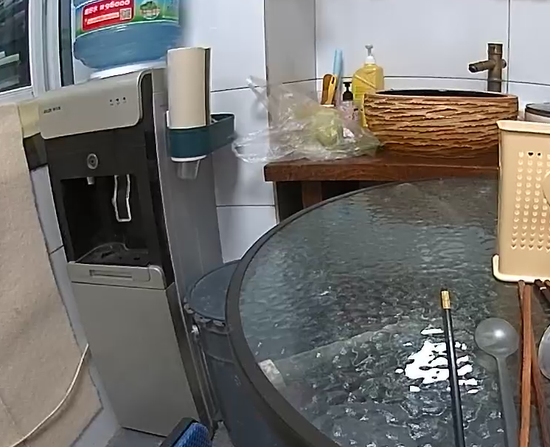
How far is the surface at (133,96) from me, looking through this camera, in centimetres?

84.8

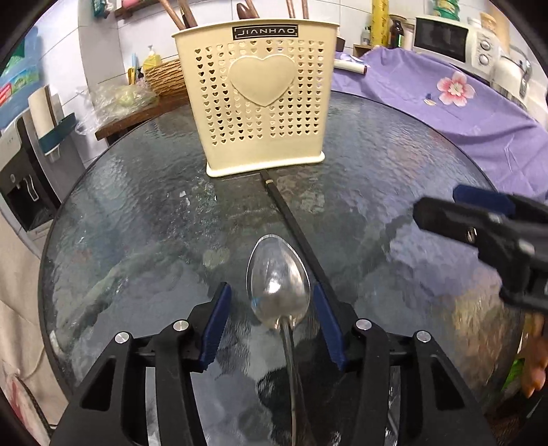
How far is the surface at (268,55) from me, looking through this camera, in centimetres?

12.7

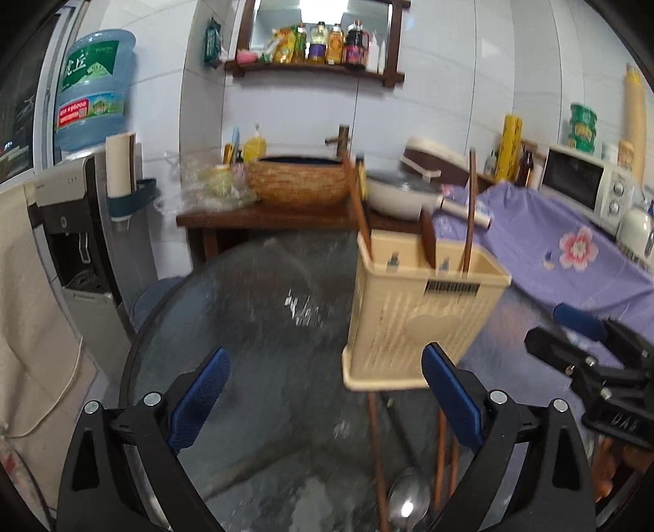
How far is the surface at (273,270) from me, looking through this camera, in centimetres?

46.2

